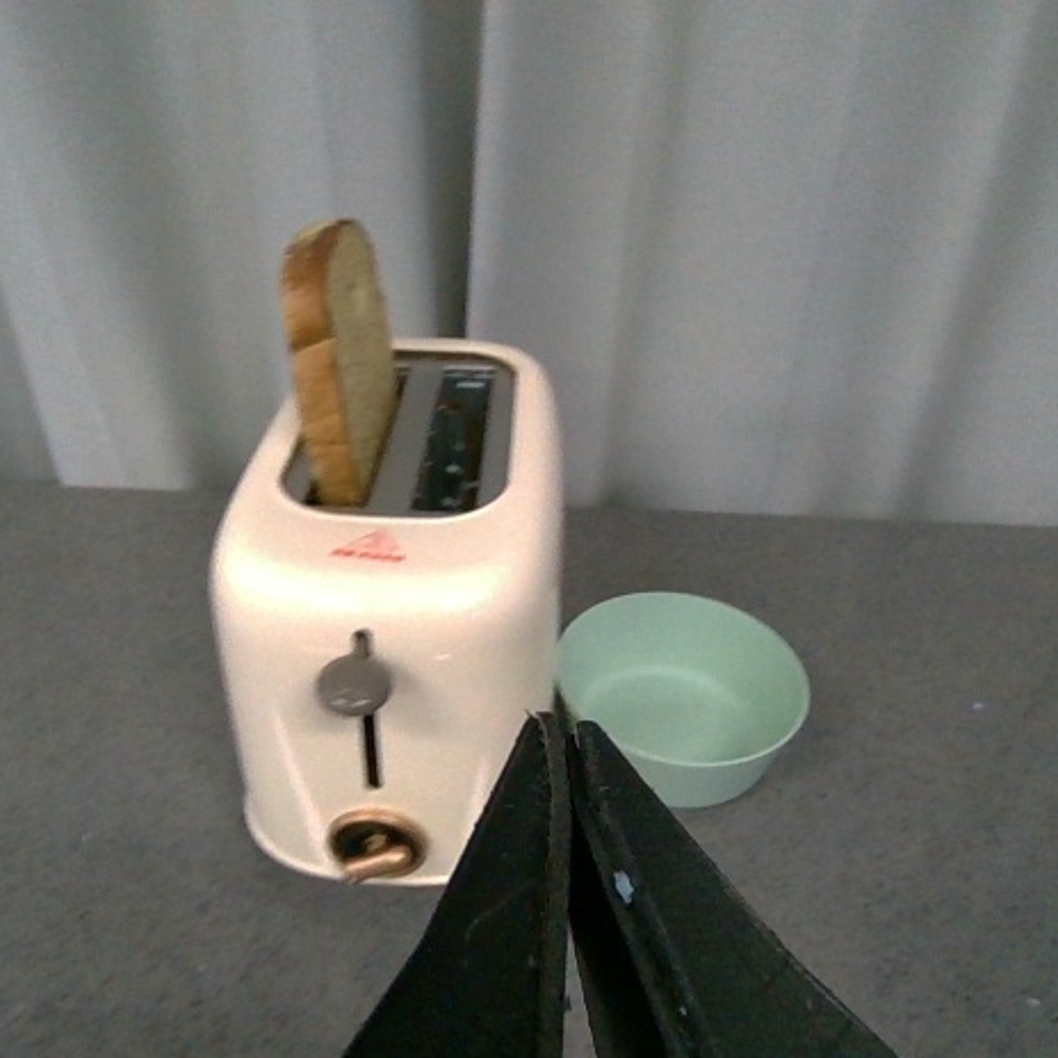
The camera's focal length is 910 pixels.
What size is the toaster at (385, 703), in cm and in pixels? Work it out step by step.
Physical size: about 17.6 cm
Opposite edges: (385, 445), (385, 881)
Size in the image = 881 - 445 = 436 px
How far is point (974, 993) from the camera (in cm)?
35.1
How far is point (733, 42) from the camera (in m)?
0.467
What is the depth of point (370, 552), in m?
0.306
